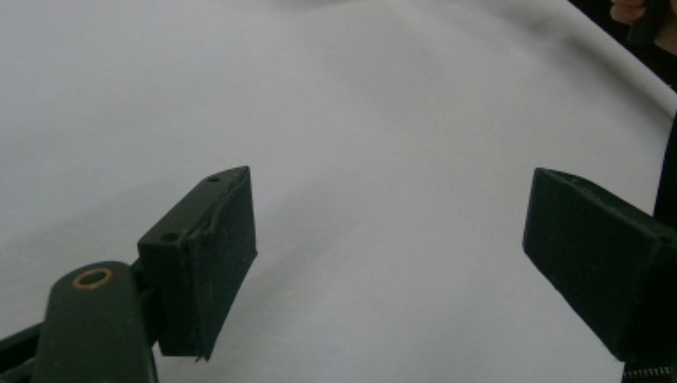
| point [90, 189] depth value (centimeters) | 13.8 |
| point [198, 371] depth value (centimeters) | 12.3 |
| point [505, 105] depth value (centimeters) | 28.9 |
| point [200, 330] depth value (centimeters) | 6.9 |
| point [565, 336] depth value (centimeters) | 19.1 |
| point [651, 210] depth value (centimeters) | 29.1 |
